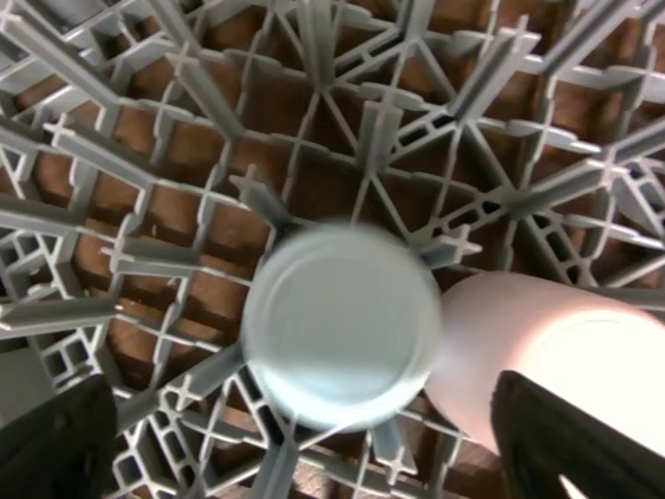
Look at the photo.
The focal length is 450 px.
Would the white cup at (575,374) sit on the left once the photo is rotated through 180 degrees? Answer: yes
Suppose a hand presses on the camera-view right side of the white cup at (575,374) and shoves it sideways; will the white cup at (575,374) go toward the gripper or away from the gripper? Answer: toward the gripper
